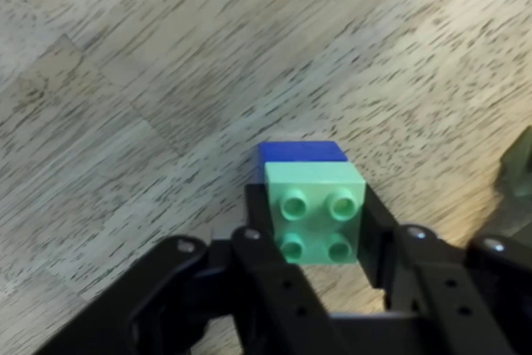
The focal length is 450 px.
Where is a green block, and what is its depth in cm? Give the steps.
Position in the image: (315, 210)
Endpoints: (314, 162), (315, 264)
Apparent size = sqrt((315 - 314)**2 + (264 - 162)**2) = 102 px
Real size ~ 3.5 cm
Depth = focal length * real size / apparent size = 450 * 3.5 / 102 = 15.4 cm
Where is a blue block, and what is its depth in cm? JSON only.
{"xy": [302, 152], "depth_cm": 16.9}
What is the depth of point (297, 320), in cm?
8.5
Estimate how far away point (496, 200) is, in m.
0.194
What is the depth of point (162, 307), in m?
0.100
